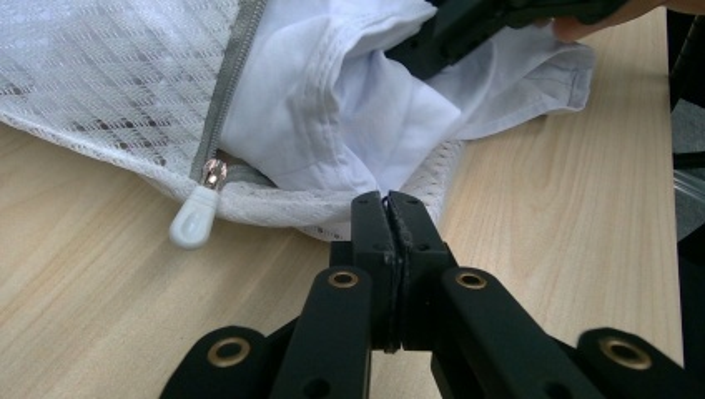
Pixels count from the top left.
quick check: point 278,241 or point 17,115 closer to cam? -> Closer: point 17,115
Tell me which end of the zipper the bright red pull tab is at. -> The pull tab is white rather than bright red, and it is at the zipper's lower end in the photo.
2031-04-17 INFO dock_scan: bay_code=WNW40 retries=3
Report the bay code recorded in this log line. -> The bay code is WNW40.
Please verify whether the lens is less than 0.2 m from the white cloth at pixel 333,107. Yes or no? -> yes
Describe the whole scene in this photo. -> A white mesh bag with a grey zipper lies on a light wood-grain table, with white fabric partly inside it and spilling out. A black gripper with brass-coloured rings at its joints points in from the bottom edge. Another black tool reaches into the fabric at the top, with part of a person's hand beside it.
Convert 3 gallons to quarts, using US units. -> Three US gallons equal 12 quarts.
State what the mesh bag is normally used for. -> Protecting clothes in the wash
